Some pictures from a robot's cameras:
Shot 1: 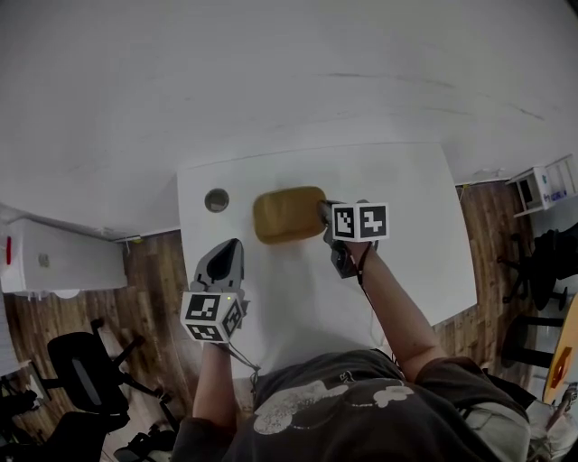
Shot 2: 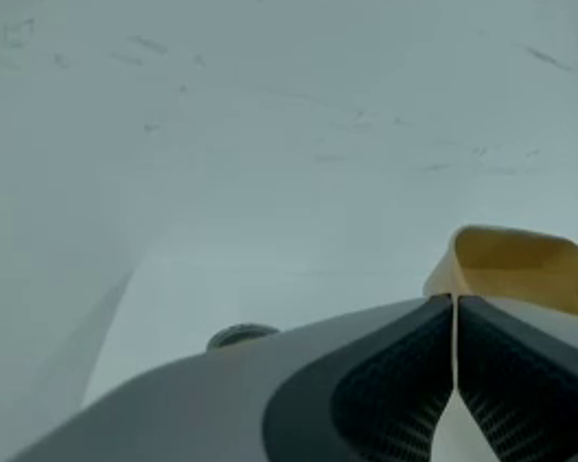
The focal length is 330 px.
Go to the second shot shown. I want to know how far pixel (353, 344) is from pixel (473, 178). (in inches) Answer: 13.8
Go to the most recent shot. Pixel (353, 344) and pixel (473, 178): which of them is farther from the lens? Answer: pixel (473, 178)
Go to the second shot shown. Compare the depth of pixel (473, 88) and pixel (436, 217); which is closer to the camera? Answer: pixel (473, 88)
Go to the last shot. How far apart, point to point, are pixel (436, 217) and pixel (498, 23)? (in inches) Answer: 10.0
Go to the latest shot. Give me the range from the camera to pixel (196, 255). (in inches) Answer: 14.3
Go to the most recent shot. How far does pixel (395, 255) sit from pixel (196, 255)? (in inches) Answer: 8.4
